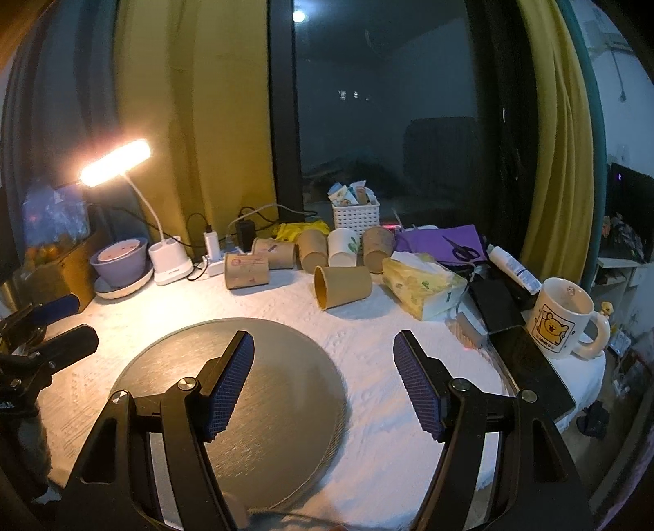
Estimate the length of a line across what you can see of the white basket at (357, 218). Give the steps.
True span ~ 9.7 cm
Edges: (334, 221), (379, 219)
Span in pixels = sqrt((379 - 334)**2 + (221 - 219)**2) = 45 px
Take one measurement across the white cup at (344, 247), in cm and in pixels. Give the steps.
True span ~ 6.1 cm
Edges: (328, 247), (359, 247)
Span in pixels = 359 - 328 = 31 px
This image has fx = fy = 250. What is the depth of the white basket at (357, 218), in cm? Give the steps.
Depth = focal length * true span / span in pixels = 250 * 9.7 / 45 = 53.9 cm
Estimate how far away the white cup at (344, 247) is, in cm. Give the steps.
Depth = focal length * true span / span in pixels = 250 * 6.1 / 31 = 49.2 cm
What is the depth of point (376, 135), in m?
0.652
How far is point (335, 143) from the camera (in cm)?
62.0
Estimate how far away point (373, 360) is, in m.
0.293
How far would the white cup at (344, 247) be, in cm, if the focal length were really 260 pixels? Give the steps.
Depth = focal length * true span / span in pixels = 260 * 6.1 / 31 = 51.2 cm
